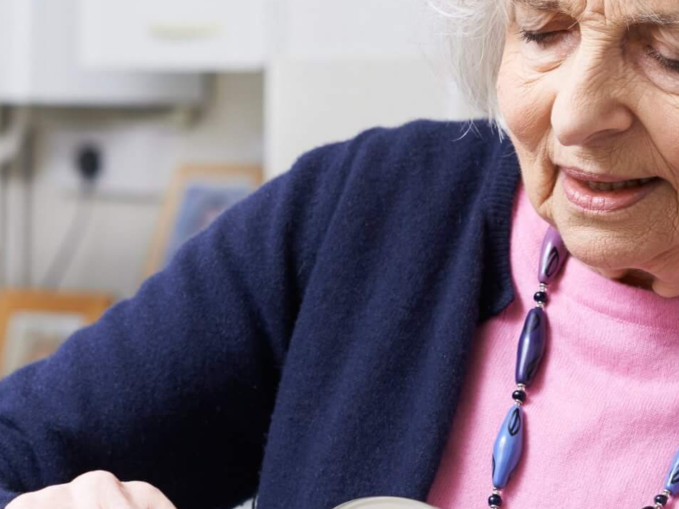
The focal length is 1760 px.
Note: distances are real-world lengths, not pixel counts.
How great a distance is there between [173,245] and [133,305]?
1.79 metres

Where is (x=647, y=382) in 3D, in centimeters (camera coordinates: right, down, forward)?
(18, 7, 101)

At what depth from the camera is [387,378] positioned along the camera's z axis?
1.03 metres

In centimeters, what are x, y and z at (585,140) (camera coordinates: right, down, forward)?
(13, -6, 91)

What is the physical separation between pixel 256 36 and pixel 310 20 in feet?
0.60

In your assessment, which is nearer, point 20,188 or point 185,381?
point 185,381

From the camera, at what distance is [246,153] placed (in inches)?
117

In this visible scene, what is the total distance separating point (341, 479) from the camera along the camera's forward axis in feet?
3.34

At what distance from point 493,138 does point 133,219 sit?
6.77 ft

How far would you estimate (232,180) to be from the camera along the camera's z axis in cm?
291

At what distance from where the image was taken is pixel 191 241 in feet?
3.72

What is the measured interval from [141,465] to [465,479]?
7.9 inches

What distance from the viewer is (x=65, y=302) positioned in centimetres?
296

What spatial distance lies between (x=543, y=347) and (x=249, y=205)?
21 cm

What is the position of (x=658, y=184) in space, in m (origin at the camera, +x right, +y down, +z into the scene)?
(0.17, -0.04, 0.94)

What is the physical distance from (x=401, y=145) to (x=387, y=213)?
51 mm

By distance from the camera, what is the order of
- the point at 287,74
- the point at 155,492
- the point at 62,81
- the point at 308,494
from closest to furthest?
the point at 155,492, the point at 308,494, the point at 287,74, the point at 62,81

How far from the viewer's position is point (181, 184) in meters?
2.97

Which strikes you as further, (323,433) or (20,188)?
(20,188)

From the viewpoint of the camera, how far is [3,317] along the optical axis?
3.01 meters

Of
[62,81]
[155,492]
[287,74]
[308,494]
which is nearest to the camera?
[155,492]

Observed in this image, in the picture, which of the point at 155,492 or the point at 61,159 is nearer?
the point at 155,492

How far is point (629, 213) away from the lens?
36.9 inches
